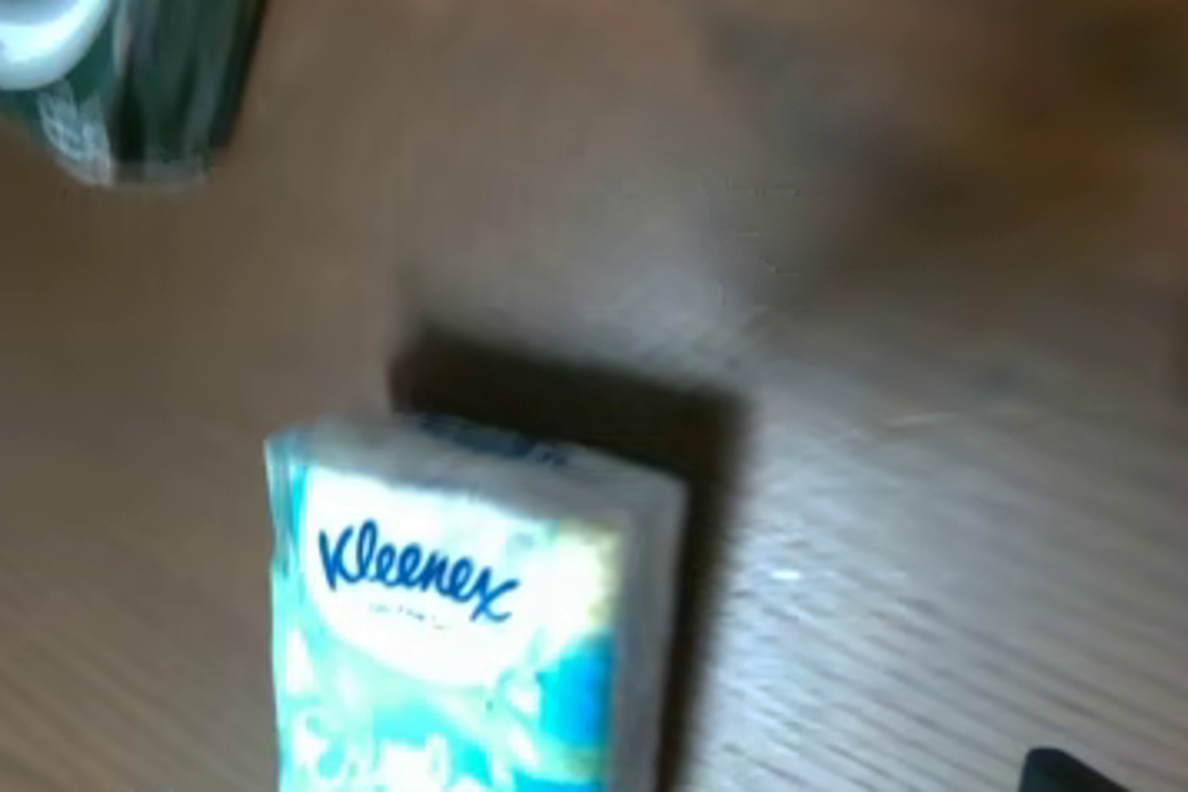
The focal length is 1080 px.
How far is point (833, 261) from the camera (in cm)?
13.1
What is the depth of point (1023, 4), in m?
0.114
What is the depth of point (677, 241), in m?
0.139
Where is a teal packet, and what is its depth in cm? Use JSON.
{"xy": [477, 544], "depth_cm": 13.2}
